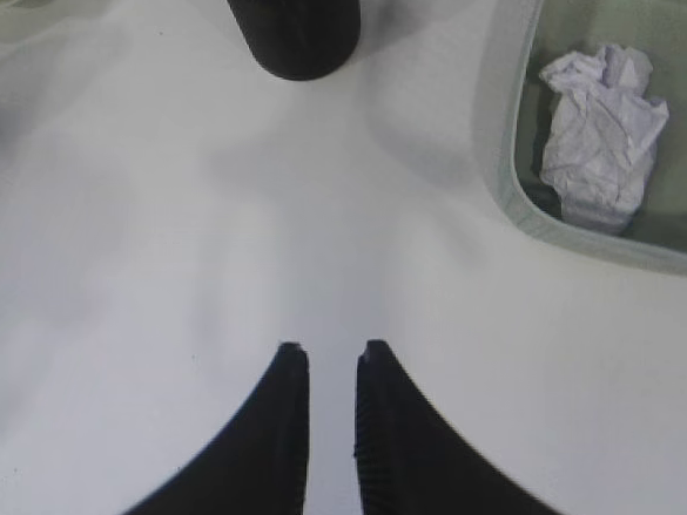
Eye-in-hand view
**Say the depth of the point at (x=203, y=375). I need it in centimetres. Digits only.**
36.0

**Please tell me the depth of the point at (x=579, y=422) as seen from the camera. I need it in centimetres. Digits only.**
33.6

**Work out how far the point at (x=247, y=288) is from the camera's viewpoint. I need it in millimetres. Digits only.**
366

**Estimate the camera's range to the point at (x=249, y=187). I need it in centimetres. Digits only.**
37.7

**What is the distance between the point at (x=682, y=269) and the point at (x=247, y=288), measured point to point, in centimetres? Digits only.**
24.1

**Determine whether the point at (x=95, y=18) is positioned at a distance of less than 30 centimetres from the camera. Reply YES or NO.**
NO

